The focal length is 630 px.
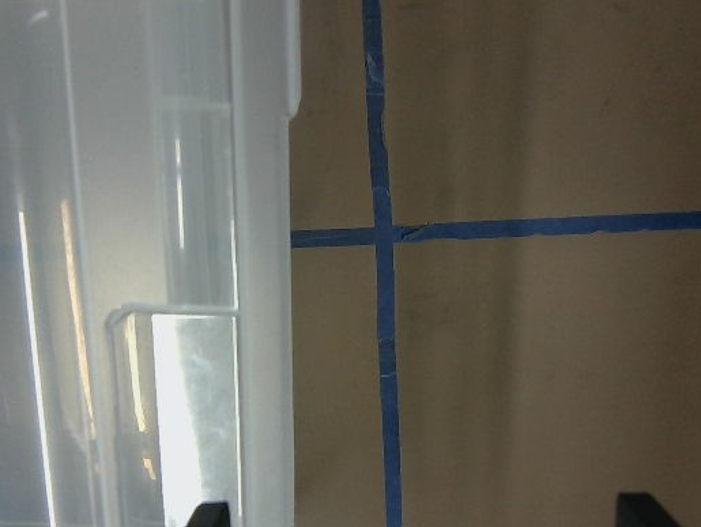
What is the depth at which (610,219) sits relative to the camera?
352mm

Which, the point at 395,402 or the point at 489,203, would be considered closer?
the point at 489,203

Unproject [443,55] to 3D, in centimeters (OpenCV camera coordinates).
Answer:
(4.9, -11.0, 33.7)

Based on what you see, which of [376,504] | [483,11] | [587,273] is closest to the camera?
[483,11]

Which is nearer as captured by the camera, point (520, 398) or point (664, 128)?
point (664, 128)

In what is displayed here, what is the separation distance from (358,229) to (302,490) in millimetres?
168

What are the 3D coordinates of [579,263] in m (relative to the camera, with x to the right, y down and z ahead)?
(0.131, 0.000, 0.358)

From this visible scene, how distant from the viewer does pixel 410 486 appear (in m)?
0.39

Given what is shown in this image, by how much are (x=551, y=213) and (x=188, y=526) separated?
277 millimetres

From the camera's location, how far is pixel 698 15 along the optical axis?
0.33m

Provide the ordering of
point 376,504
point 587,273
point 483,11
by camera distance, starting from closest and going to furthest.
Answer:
1. point 483,11
2. point 587,273
3. point 376,504

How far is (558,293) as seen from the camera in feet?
1.19

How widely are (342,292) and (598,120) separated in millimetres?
170

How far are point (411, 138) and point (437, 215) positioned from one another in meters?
0.04

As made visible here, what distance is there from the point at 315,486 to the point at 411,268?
0.15m

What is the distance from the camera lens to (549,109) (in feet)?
1.12

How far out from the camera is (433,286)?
363 mm

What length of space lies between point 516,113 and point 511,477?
218mm

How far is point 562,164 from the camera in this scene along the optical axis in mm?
347

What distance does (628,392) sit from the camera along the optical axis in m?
0.37

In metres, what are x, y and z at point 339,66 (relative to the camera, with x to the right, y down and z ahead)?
(-0.006, -0.105, 0.340)

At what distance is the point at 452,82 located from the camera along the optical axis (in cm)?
34.0

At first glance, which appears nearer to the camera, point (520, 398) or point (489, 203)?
point (489, 203)
